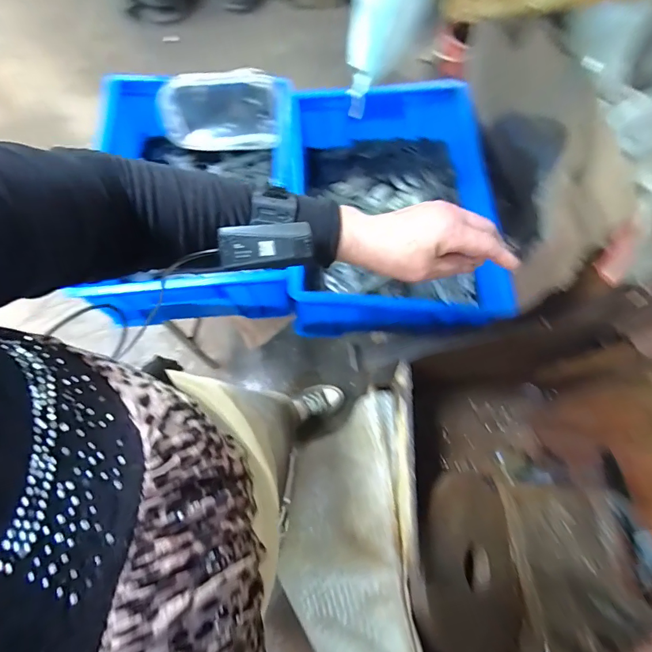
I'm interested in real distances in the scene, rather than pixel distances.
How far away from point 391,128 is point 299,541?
69.7 centimetres

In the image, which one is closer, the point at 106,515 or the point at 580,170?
the point at 106,515

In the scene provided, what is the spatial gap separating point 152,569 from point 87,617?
0.027 m

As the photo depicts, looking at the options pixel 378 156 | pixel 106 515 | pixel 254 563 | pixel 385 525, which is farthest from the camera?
pixel 378 156

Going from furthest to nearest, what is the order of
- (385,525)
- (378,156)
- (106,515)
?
(378,156)
(385,525)
(106,515)

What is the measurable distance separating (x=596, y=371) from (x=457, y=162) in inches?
18.63

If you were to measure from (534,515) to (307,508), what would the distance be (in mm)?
290

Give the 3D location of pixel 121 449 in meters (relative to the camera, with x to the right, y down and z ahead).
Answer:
(-0.098, 0.059, 0.191)

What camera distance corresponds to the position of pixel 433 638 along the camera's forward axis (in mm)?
395

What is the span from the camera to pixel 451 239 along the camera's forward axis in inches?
13.00

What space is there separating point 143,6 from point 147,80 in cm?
153.2

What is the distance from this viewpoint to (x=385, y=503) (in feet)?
1.597

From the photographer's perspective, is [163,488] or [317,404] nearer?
[163,488]

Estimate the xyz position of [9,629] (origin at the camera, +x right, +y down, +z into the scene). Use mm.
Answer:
(-112, 107, 141)

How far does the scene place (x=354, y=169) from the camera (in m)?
0.725

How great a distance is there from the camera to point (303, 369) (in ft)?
4.206

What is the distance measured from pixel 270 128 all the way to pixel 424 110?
0.271 m

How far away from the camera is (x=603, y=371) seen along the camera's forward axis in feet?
1.463

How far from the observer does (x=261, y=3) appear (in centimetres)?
178.0

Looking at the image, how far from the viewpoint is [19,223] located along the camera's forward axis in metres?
0.212

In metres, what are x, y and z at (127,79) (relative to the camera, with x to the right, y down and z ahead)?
(-0.329, -0.408, 0.659)

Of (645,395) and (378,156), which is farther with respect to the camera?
(378,156)

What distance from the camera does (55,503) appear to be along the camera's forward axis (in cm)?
16.5
